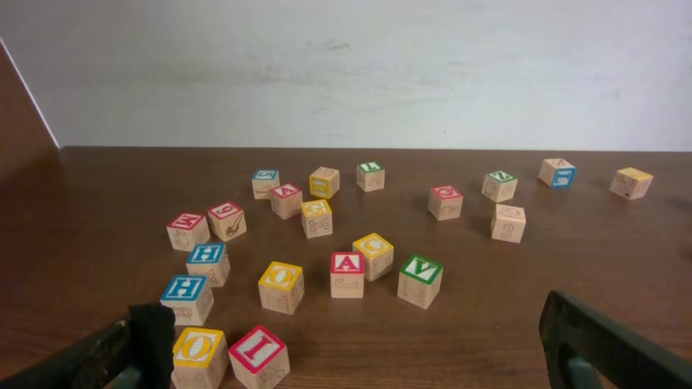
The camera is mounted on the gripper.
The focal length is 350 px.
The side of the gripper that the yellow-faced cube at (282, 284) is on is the left.
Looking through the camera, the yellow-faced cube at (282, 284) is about 30 centimetres away.
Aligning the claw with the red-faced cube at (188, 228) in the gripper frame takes 17 centimetres to the left and 12 centimetres down.
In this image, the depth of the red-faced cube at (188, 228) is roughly 37 centimetres.
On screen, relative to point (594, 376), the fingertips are higher.
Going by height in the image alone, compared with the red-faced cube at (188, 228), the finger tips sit lower.
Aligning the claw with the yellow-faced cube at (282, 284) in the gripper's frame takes 5 centimetres to the left and 13 centimetres down.
